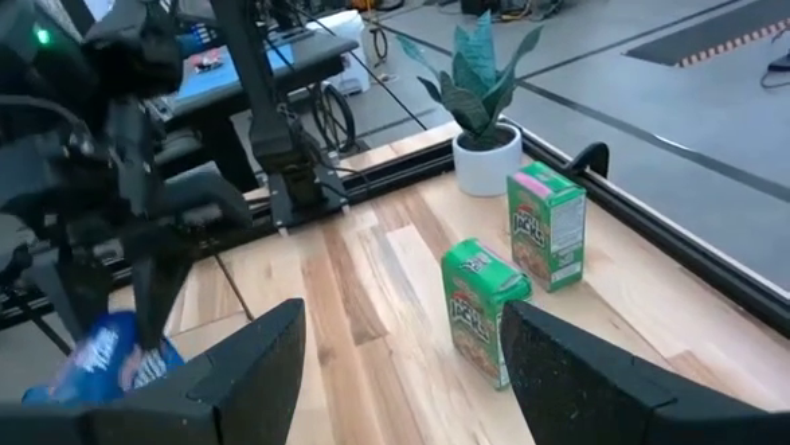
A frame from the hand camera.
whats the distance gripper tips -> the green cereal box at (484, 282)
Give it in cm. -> 25.1 centimetres
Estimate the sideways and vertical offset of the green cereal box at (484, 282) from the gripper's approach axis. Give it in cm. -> 8.3 centimetres right / 9.4 centimetres down
